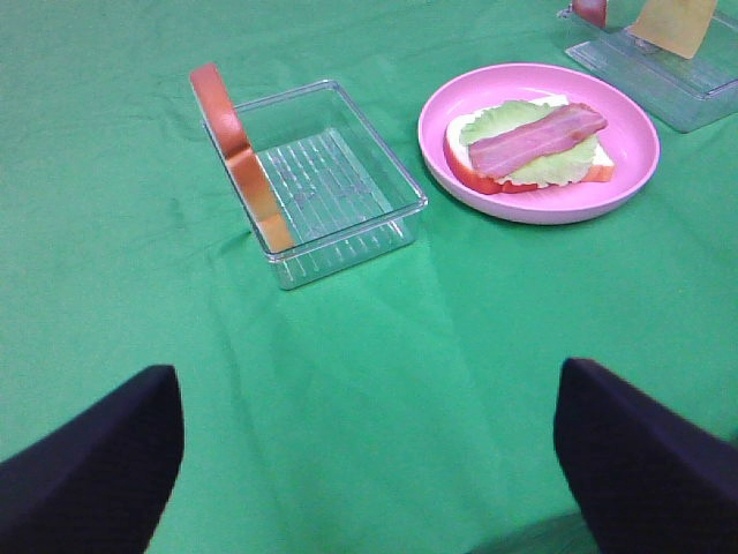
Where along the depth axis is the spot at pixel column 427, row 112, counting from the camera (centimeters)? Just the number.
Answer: 54.4
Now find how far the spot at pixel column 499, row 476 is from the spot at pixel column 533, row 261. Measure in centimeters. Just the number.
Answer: 17.6
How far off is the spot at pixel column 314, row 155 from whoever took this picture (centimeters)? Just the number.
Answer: 55.0
